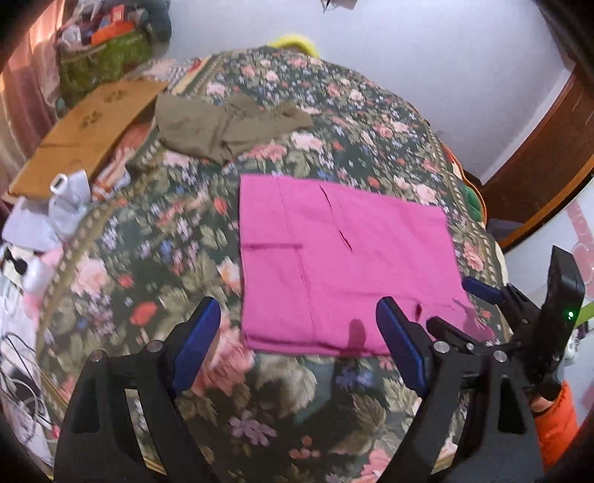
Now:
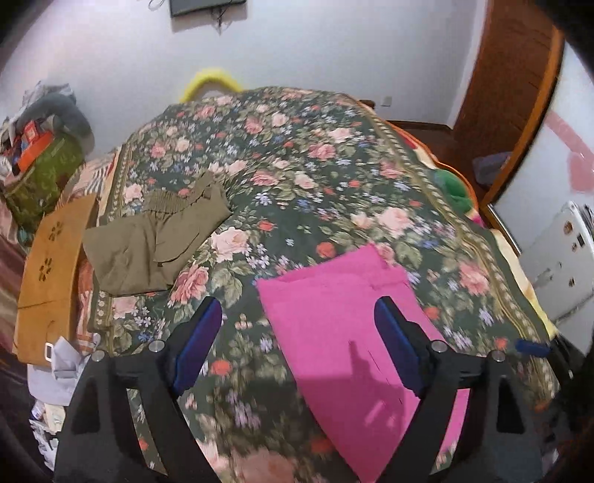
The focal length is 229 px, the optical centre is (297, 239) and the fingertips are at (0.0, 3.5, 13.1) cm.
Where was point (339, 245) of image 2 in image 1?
[383, 185]
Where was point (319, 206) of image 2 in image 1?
[375, 157]
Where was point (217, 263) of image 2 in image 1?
[295, 148]
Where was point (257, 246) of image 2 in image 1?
[328, 153]
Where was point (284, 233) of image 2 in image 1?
[348, 157]
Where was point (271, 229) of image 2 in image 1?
[340, 149]
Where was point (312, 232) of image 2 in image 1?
[367, 167]
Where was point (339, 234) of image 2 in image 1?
[384, 179]
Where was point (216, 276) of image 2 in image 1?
[292, 154]
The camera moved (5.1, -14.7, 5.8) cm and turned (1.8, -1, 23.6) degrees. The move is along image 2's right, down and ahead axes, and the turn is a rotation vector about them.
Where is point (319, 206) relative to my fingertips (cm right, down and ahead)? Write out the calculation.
Match in image 1: (375, 157)
Lens distortion: too large to triangulate
Depth ≈ 36.2 cm
Right of the camera = (x − centre x) × depth ÷ focal length = (319 − 297) × 36.2 ÷ 229 = 3.5 cm
Down from the camera = (y − centre y) × depth ÷ focal length = (206 − 239) × 36.2 ÷ 229 = -5.2 cm
From the fingertips = (right, down, depth) − fingertips = (3.5, -5.2, 36.2) − (0.0, 3.5, 13.1) = (3.5, -8.7, 23.1) cm
Between the fingers? no
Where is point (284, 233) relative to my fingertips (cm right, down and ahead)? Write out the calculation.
Match in image 1: (348, 157)
Lens distortion: too large to triangulate
Depth ≈ 31.6 cm
Right of the camera = (x − centre x) × depth ÷ focal length = (284 − 297) × 31.6 ÷ 229 = -1.8 cm
Down from the camera = (y − centre y) × depth ÷ focal length = (233 − 239) × 31.6 ÷ 229 = -0.8 cm
From the fingertips = (right, down, depth) − fingertips = (-1.8, -0.8, 31.6) − (0.0, 3.5, 13.1) = (-1.8, -4.3, 18.5) cm
Between the fingers? no
